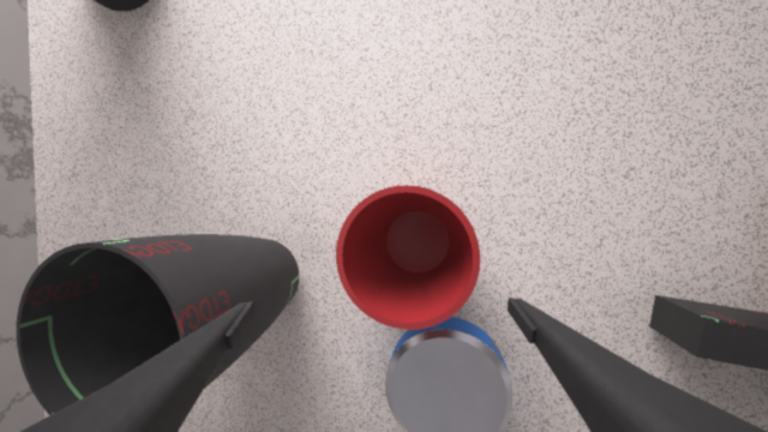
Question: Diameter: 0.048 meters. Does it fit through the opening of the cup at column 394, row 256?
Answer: Yep

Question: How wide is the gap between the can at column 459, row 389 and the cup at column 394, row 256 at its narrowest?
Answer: 0.024 meters

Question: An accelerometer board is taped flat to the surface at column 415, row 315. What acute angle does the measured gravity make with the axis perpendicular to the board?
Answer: 87 deg

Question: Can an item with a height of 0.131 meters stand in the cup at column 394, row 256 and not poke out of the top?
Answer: Nope

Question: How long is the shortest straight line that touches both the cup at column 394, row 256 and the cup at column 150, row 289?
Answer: 0.049 meters

